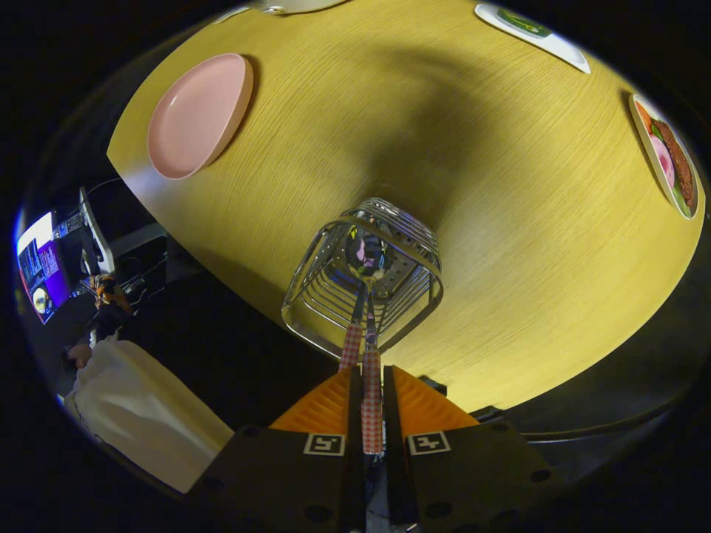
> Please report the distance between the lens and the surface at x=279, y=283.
Maybe 0.28 meters.
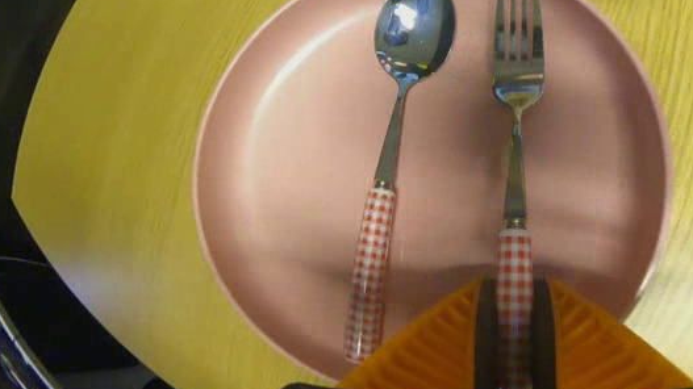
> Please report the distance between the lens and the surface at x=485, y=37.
Maybe 0.17 meters.
